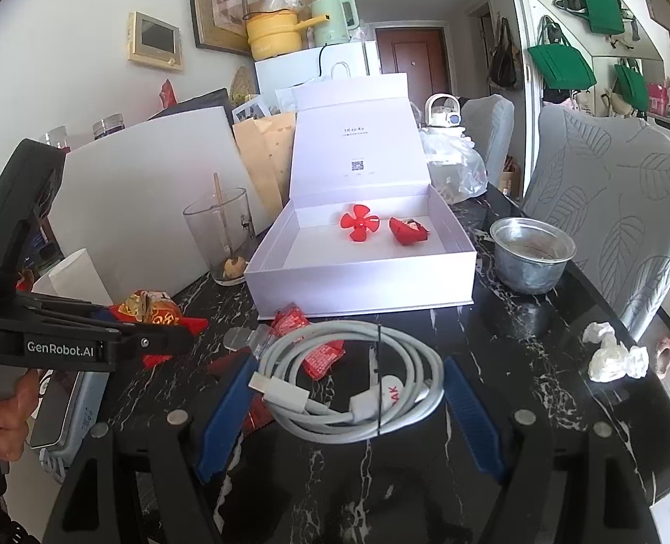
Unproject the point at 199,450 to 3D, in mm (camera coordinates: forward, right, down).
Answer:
(63, -37, 47)

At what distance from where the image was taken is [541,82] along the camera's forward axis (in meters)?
1.31

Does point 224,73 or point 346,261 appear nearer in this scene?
point 346,261

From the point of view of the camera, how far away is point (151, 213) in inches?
13.53

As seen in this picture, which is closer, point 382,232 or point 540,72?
point 382,232

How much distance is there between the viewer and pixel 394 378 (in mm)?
111

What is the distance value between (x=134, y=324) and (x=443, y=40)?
4.46 meters

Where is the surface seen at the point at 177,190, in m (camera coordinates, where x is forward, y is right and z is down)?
(0.375, -0.228, -0.118)

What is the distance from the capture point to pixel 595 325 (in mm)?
179

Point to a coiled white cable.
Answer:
(352, 381)

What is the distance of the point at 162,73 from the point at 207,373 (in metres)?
0.80

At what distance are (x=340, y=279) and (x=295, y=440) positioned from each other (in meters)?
0.15

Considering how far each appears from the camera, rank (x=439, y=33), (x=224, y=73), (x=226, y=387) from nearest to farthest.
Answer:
(x=226, y=387) < (x=224, y=73) < (x=439, y=33)

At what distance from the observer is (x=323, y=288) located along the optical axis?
279mm

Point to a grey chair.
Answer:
[613, 212]

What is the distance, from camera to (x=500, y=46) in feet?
5.16

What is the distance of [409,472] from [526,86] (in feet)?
7.31

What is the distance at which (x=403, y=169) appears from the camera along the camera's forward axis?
44.2 centimetres

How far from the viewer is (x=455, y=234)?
1.036ft

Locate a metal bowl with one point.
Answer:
[531, 251]
